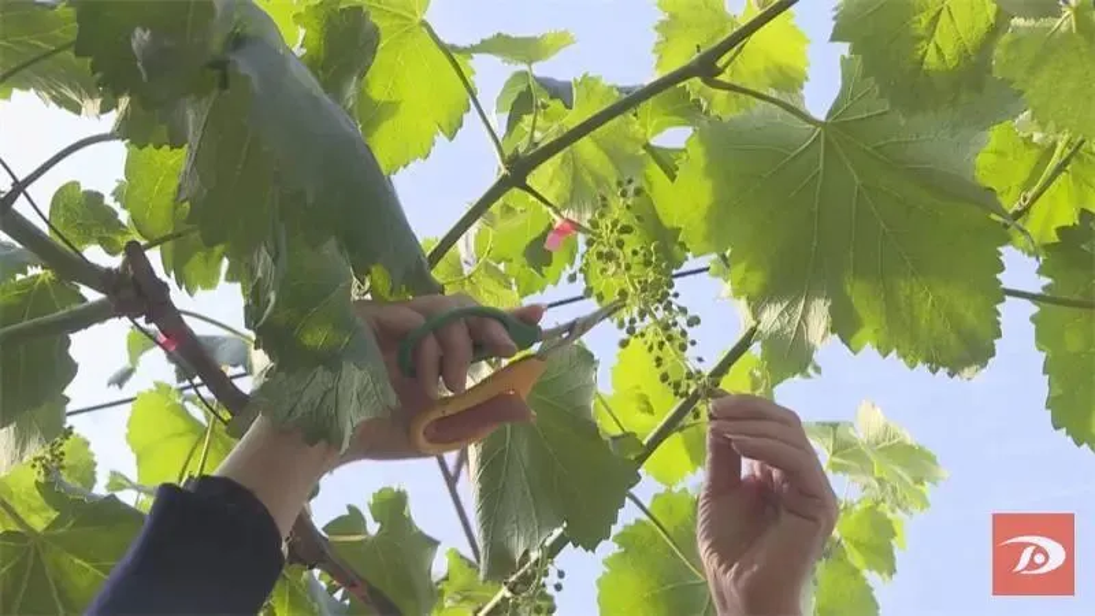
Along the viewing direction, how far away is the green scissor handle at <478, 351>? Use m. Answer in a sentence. The camera is separated from the green scissor handle at <478, 351> by 1.147 m.
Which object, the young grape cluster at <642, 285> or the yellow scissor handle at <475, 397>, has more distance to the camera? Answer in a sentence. Of the young grape cluster at <642, 285> and the yellow scissor handle at <475, 397>, the one sitting further away is the young grape cluster.
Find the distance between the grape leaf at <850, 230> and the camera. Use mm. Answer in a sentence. In this image, the depth of the grape leaf at <850, 230> is roughly 1354 mm.
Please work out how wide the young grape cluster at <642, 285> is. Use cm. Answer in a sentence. Edge to edge, the young grape cluster at <642, 285> spans 5.8 cm.
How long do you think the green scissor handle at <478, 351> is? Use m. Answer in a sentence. Taking its longest dimension, the green scissor handle at <478, 351> measures about 0.086 m.
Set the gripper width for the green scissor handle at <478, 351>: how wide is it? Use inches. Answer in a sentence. The green scissor handle at <478, 351> has a width of 1.3 in.
